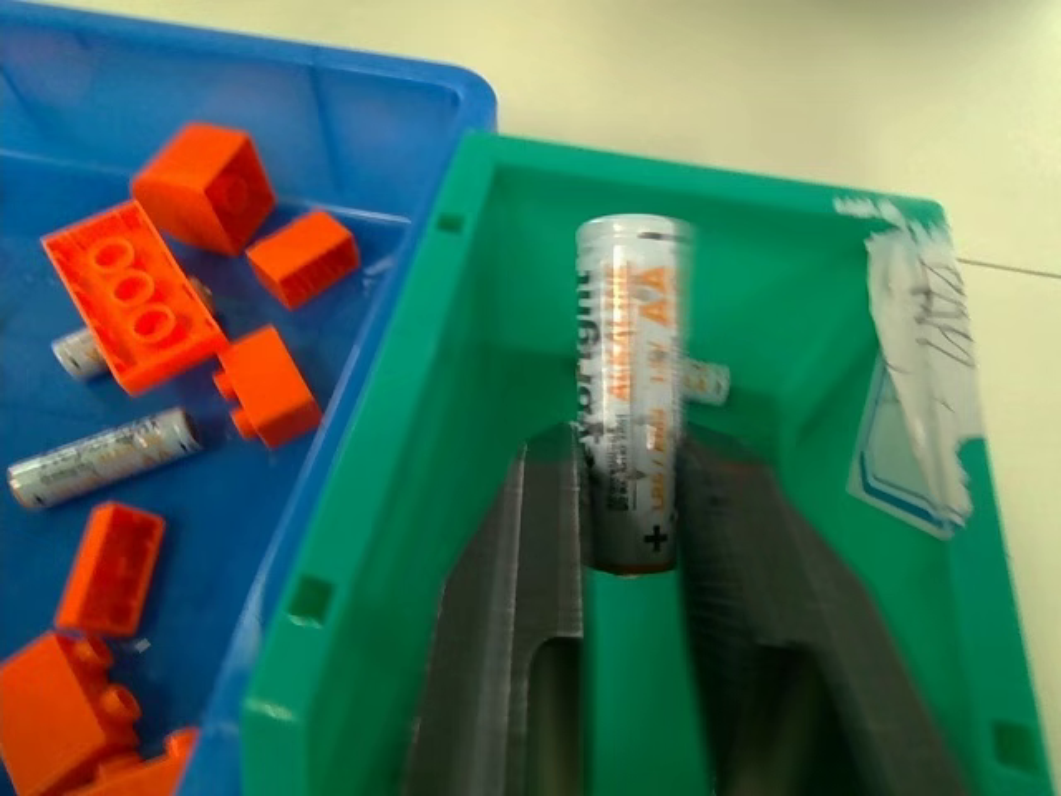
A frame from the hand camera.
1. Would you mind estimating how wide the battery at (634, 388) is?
0.014 metres, roughly.
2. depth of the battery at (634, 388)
I'd estimate 0.085 metres.
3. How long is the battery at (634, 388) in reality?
0.048 metres, roughly.
